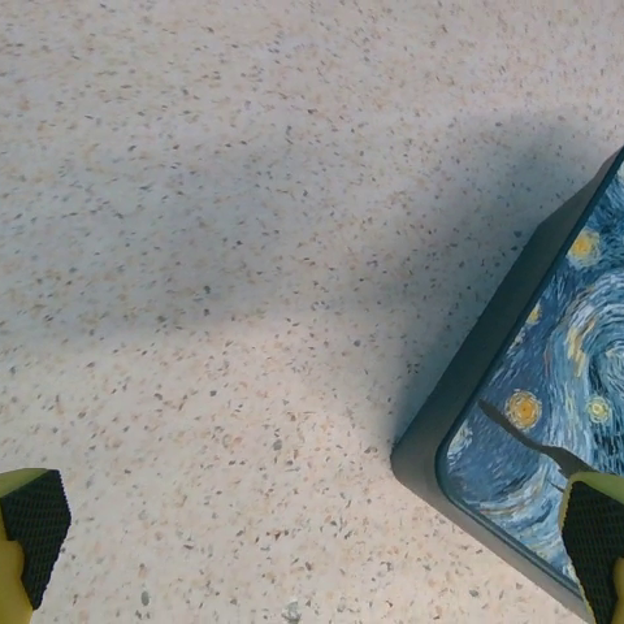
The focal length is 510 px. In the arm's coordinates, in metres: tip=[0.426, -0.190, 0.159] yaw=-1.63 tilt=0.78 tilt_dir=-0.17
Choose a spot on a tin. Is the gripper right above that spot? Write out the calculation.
Tin: at (589, 376)
Spot straight below the gripper: (278, 480)
Offset right in the picture ≈ 0.107 m
Offset up in the picture ≈ 0.037 m
Picture right, in the arm's axes = (cos(yaw), sin(yaw)) = (cos(-1.63), sin(-1.63)) = (-0.059, -0.998)
Picture up, in the arm's axes = (-sin(yaw), cos(yaw)) = (0.998, -0.059)
Move = offset right × picture right + offset up × picture up = 0.107 × (-0.059, -0.998) + 0.037 × (0.998, -0.059) = (0.031, -0.109) m
Goal = tip + move = (0.426, -0.190) + (0.031, -0.109) = (0.457, -0.299) m
Distance to move = √(0.031² + (-0.109)²) = 0.113 m
Lined up (within 0.02 m)? 0.113 ≥ 0.02, so no
